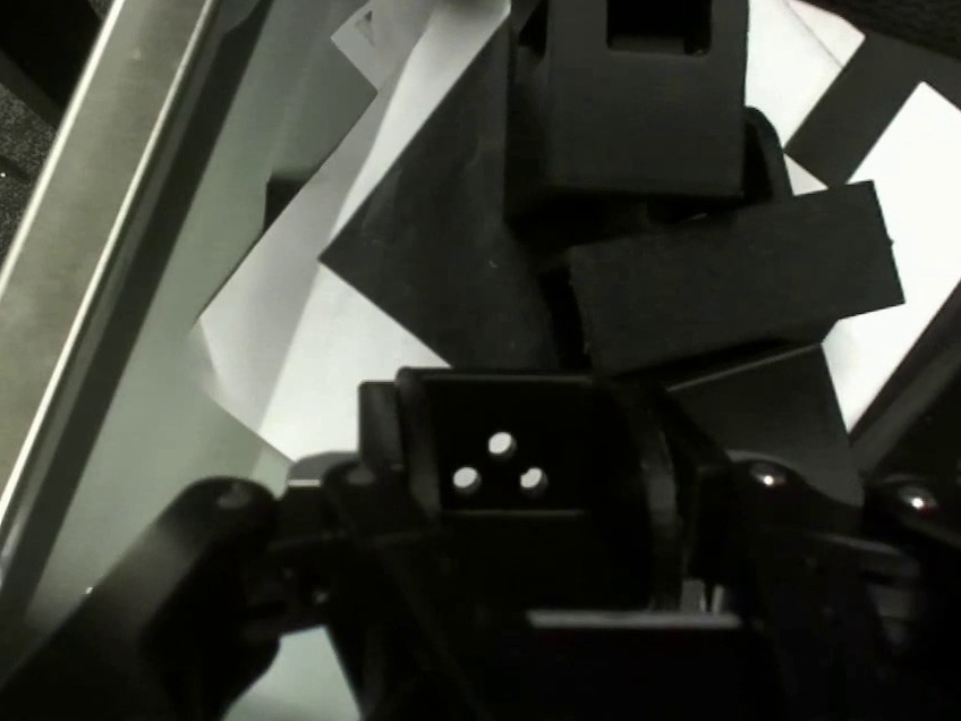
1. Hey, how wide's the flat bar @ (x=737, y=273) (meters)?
Looks like 0.031 meters.
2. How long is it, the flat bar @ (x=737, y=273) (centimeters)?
Roughly 7.6 centimeters at its longest.
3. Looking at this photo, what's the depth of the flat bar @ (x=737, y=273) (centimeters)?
Around 19.3 centimeters.
